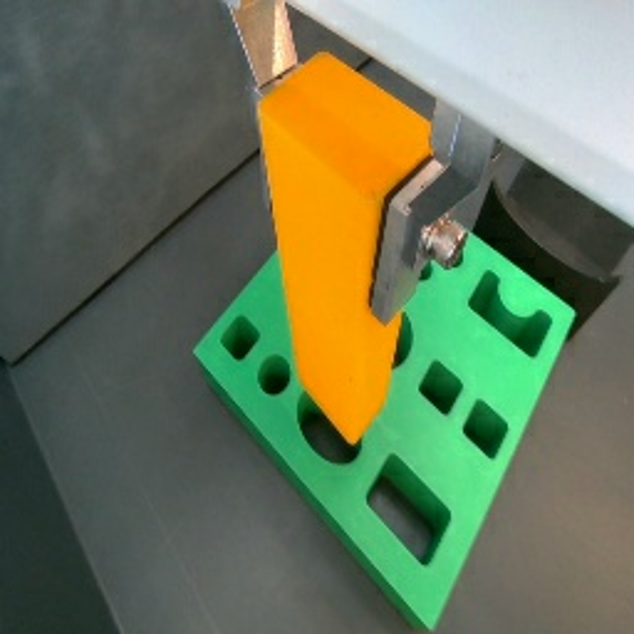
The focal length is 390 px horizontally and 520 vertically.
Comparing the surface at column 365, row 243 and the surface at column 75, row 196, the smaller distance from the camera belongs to the surface at column 365, row 243.
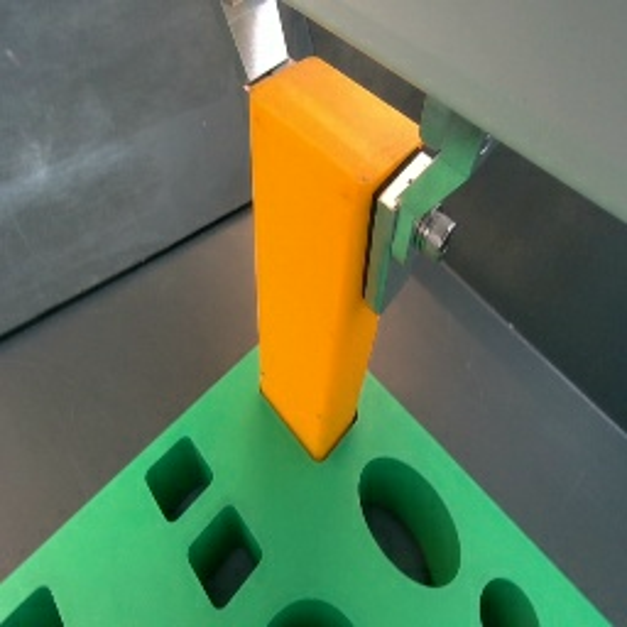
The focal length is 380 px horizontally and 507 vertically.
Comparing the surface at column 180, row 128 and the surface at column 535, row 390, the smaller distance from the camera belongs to the surface at column 535, row 390.
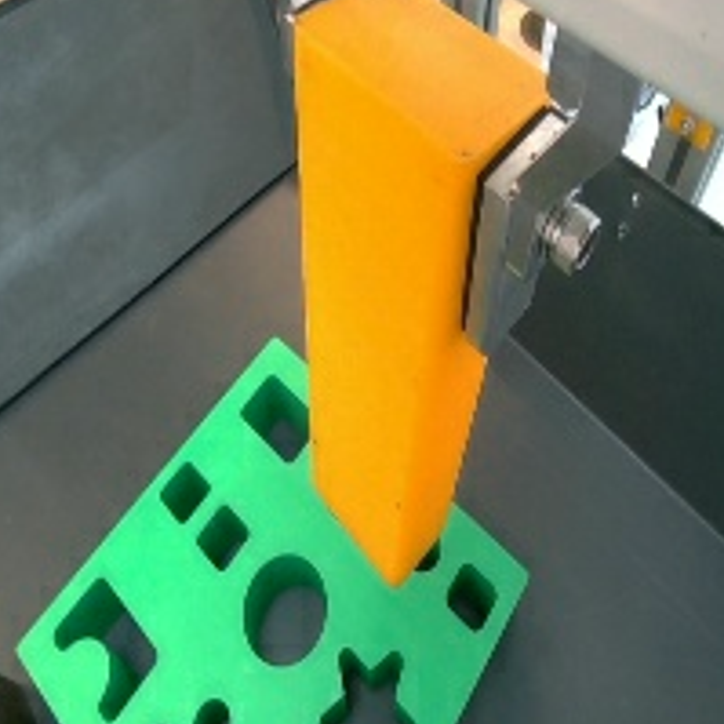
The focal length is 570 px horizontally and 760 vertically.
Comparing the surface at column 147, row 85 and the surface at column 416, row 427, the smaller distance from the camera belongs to the surface at column 416, row 427.
